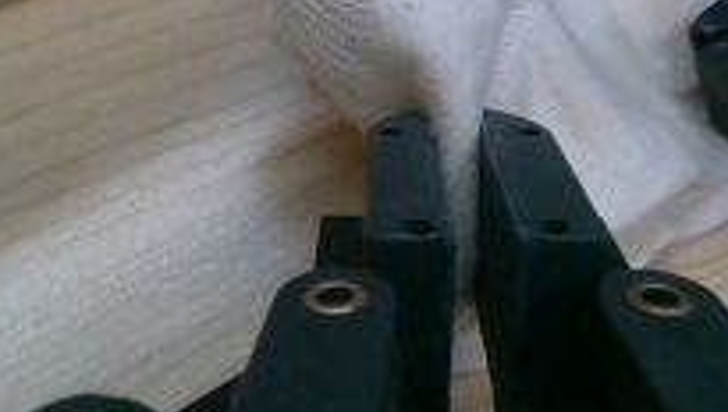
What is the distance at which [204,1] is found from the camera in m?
0.144

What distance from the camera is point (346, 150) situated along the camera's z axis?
0.443 feet

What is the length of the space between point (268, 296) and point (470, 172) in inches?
1.62

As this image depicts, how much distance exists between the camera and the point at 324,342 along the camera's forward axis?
0.065 metres

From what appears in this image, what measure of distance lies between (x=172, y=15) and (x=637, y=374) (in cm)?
10.9

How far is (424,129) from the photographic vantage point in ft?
0.313

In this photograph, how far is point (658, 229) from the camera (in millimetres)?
123

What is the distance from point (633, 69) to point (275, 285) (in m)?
0.073

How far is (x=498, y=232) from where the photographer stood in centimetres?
8.4

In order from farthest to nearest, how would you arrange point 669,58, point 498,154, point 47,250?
point 669,58 > point 47,250 > point 498,154

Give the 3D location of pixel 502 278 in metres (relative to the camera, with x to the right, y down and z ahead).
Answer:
(0.015, 0.008, 0.083)

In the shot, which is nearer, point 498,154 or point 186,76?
point 498,154

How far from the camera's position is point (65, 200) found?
12.2 cm

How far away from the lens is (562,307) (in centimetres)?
7.7

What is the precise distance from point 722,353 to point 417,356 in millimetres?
28

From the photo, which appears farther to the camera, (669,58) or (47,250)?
(669,58)

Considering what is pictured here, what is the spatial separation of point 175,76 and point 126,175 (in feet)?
0.069

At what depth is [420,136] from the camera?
0.093 m

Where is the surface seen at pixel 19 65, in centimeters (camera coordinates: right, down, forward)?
(-5.9, -2.4, 13.1)

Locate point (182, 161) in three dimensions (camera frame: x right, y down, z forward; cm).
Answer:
(-3.0, -0.8, 12.8)

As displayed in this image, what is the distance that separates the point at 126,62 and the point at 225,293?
0.152 feet

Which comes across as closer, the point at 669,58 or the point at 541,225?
the point at 541,225

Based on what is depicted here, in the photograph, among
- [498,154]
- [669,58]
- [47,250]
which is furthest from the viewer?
[669,58]
